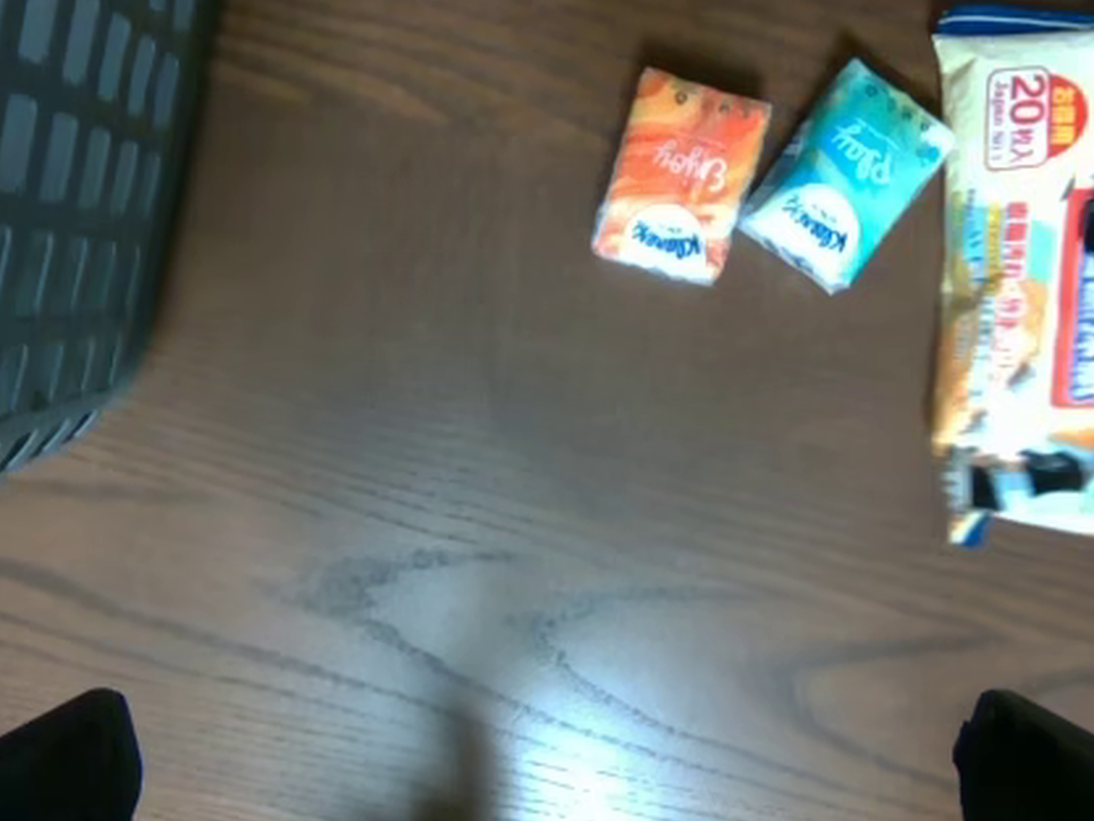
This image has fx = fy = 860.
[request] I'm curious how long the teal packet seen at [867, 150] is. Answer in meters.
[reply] 0.078 m end to end.
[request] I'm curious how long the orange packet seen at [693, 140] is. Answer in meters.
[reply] Somewhere around 0.073 m.
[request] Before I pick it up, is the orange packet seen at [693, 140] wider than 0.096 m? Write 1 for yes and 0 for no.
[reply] 0
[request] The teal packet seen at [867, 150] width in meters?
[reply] Maybe 0.050 m.
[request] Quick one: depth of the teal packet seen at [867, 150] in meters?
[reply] That's 0.324 m.
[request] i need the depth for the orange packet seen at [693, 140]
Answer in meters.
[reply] Roughly 0.330 m.
